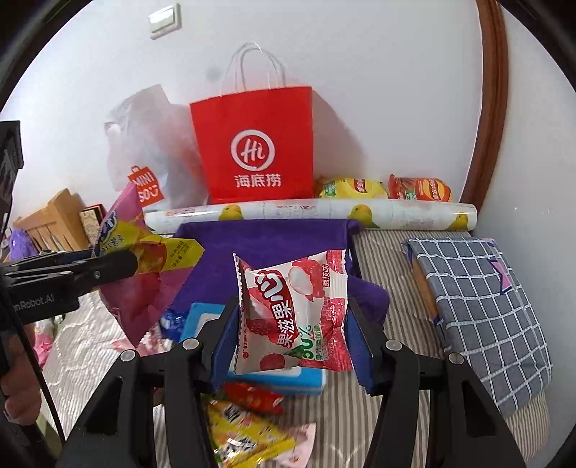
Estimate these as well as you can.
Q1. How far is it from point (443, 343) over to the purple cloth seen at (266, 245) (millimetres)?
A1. 336 mm

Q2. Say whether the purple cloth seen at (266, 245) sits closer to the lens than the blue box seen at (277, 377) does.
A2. no

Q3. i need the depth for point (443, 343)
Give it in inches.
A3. 8.9 in

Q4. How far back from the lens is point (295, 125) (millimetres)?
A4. 355 mm

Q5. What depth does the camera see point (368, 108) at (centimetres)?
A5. 41.1 cm

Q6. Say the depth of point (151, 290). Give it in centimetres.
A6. 14.7 cm

